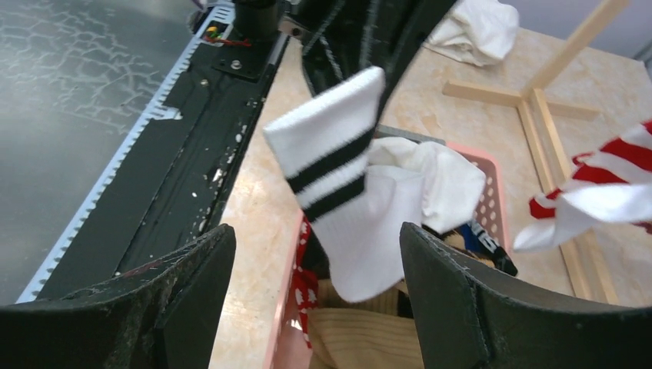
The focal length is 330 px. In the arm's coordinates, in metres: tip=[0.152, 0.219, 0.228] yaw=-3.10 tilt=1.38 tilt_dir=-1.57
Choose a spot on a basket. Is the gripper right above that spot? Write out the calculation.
Basket: at (288, 354)
Going straight down, the gripper lands at: (287, 295)
Gap right in the image ≈ 0.010 m
Gap up in the image ≈ -0.039 m
Image right, in the arm's axes = (cos(yaw), sin(yaw)) = (cos(-3.10), sin(-3.10)) = (-0.999, -0.042)
Image up, in the arm's axes = (-sin(yaw), cos(yaw)) = (0.042, -0.999)
Move = gap right * image right + gap up * image up = 0.010 * (-0.999, -0.042) + (-0.039) * (0.042, -0.999) = (-0.012, 0.039) m
New position = tip + move = (0.152, 0.219) + (-0.012, 0.039) = (0.140, 0.258) m
Distance to move = sqrt((-0.012)^2 + 0.039^2) = 0.041 m
Lined up (within 0.02 m)? 0.041 >= 0.02, so no
